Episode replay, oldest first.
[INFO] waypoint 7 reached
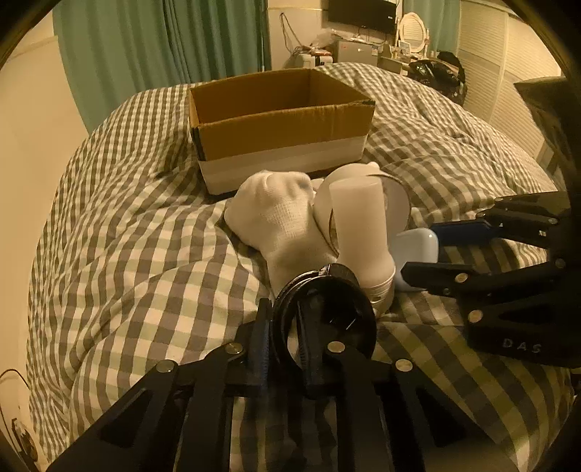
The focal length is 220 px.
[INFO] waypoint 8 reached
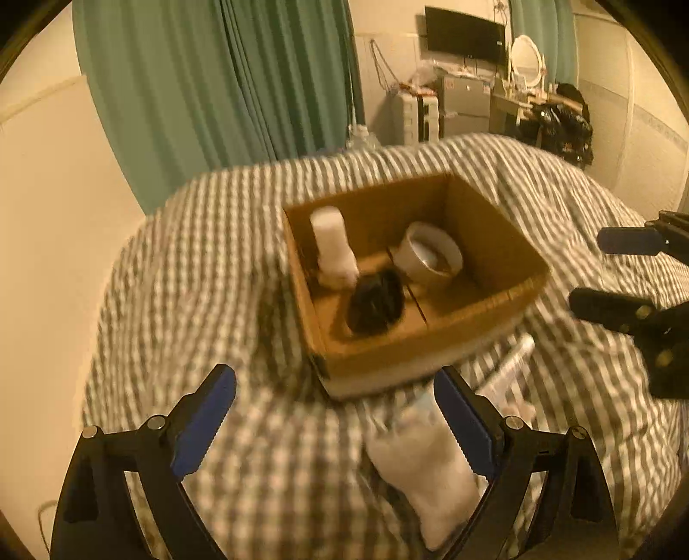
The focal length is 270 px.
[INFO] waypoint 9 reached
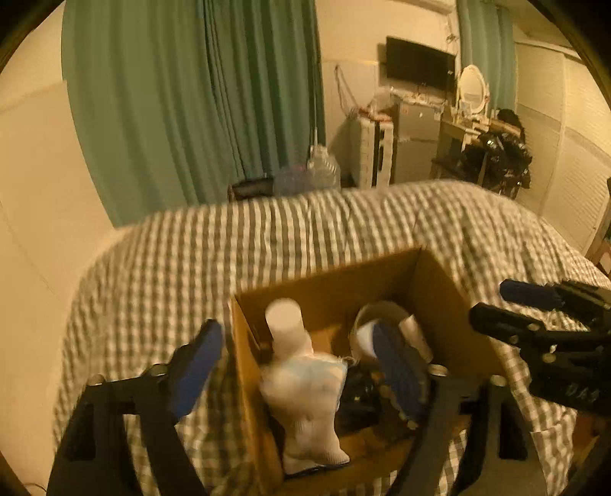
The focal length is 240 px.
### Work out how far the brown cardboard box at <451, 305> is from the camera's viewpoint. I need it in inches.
8.2 inches.

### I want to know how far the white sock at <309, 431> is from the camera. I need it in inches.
6.6 inches.

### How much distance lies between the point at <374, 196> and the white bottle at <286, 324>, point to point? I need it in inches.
12.1 inches.

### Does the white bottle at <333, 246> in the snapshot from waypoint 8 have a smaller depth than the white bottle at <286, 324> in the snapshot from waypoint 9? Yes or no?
No.

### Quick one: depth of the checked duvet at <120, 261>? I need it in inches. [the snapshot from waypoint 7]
5.0 inches.

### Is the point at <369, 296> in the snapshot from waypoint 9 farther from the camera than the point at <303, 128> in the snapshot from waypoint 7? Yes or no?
Yes.

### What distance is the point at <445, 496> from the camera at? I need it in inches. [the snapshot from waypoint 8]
5.0 inches.

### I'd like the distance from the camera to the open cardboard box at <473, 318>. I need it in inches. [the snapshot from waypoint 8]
6.8 inches.

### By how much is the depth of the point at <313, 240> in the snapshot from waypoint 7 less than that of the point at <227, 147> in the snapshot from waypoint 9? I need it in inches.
68.1 inches.

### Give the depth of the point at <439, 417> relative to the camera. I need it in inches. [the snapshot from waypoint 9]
2.2 inches.

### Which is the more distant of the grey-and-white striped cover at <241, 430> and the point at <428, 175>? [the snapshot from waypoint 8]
The point at <428, 175>.

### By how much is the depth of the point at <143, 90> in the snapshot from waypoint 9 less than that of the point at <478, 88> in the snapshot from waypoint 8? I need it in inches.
22.2 inches.

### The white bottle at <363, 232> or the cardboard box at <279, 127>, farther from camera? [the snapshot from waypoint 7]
The cardboard box.

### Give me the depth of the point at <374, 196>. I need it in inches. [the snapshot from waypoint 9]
15.9 inches.

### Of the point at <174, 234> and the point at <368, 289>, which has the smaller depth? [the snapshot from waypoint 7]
The point at <368, 289>.

